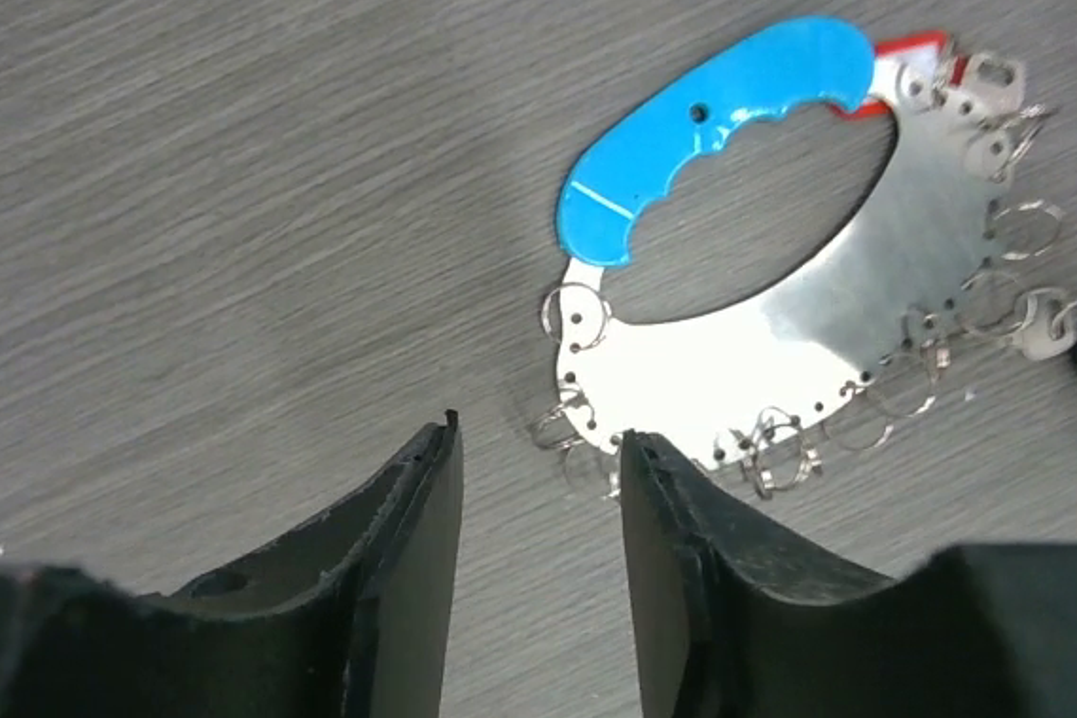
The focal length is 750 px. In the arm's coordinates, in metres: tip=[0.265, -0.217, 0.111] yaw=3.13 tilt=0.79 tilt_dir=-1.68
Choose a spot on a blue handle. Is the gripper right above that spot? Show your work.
Blue handle: pixel (807, 61)
Spot straight below the gripper: (519, 389)
Error right in the image ~ 0.091 m
Error up in the image ~ 0.106 m
Image right, in the arm's axes = (cos(yaw), sin(yaw)) = (cos(3.13), sin(3.13)) = (-1.000, 0.012)
Image up, in the arm's axes = (-sin(yaw), cos(yaw)) = (-0.012, -1.000)
Move = error right * image right + error up * image up = 0.091 * (-1.000, 0.012) + 0.106 * (-0.012, -1.000) = (-0.092, -0.105) m
New position = tip + move = (0.265, -0.217) + (-0.092, -0.105) = (0.173, -0.322) m
Distance to move = sqrt((-0.092)**2 + (-0.105)**2) = 0.140 m
Lined up (within 0.02 m)? 0.140 >= 0.02, so no
